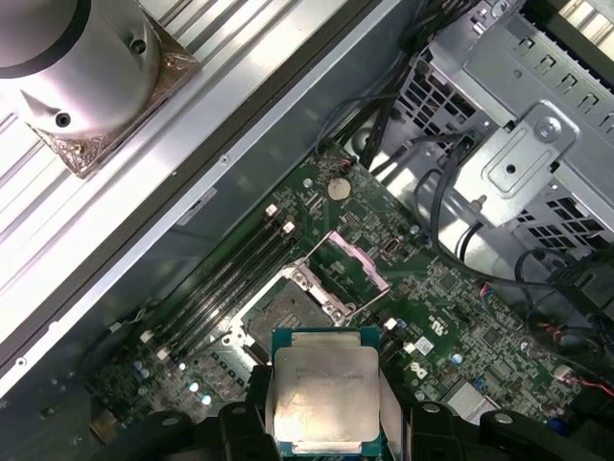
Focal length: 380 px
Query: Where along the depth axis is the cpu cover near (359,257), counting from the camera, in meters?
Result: 0.327 m
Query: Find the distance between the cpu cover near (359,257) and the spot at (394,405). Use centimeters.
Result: 20.6 cm
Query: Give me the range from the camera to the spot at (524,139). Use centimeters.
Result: 25.0 cm
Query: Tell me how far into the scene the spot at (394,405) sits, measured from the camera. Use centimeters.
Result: 12.6 cm
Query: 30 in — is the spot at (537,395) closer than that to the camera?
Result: yes
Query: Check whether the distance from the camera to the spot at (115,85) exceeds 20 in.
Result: no
